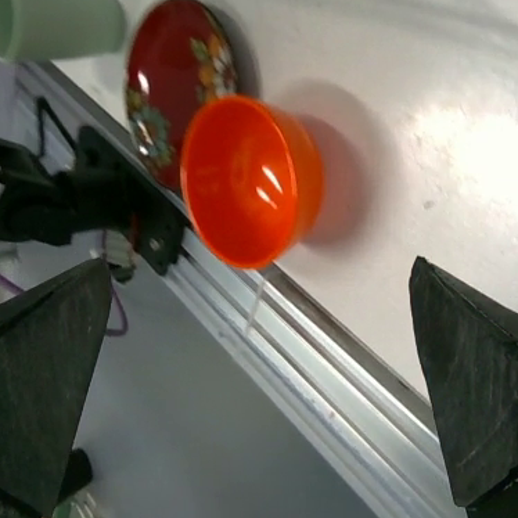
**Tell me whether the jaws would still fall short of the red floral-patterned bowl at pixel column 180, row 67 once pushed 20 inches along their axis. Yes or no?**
No.

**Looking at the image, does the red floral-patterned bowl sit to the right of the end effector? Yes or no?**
No.

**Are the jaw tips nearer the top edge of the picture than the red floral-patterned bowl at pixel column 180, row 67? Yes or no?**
No.

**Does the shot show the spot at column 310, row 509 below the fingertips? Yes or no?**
Yes.

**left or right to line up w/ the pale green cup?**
Left.

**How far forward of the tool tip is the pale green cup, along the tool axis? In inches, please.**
13.1 inches.

